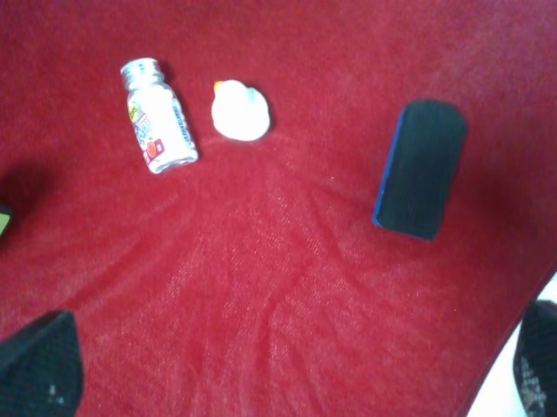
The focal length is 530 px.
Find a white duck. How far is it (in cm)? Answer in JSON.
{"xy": [240, 109], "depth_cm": 42.1}
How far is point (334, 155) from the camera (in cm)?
45.8
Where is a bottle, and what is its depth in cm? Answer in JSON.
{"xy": [155, 112], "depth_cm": 41.4}
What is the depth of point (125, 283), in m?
0.435
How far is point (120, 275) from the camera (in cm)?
43.5
